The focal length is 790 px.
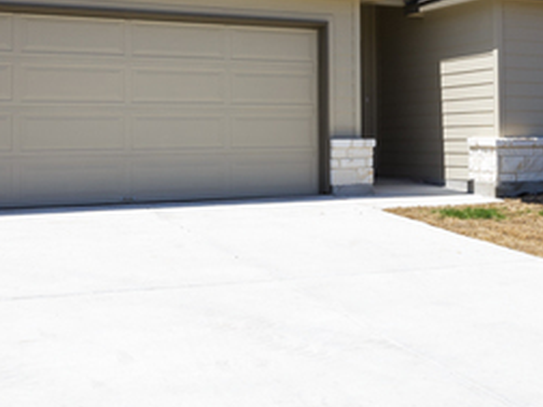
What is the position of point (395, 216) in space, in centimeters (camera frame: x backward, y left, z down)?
(-902, -143, 14)

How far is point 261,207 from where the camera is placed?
32.4 ft

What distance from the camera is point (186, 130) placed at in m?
10.7

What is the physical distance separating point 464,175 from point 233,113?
12.1 ft

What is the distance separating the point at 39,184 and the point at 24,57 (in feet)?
5.20

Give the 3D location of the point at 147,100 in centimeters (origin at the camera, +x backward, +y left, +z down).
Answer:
(-1050, 160, -137)

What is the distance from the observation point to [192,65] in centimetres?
1063

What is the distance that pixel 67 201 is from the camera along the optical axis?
407 inches

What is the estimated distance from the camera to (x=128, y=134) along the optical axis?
34.4 feet

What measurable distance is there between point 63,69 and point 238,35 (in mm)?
2314

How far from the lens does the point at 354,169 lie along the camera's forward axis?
11.2 meters

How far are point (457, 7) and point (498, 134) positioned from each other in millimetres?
2172

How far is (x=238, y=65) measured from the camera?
10835mm

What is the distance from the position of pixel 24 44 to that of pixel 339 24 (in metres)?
4.18

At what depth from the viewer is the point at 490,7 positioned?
10.9 metres

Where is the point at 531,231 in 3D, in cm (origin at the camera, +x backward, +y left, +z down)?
(-823, -277, 30)

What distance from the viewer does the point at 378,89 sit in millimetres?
14146
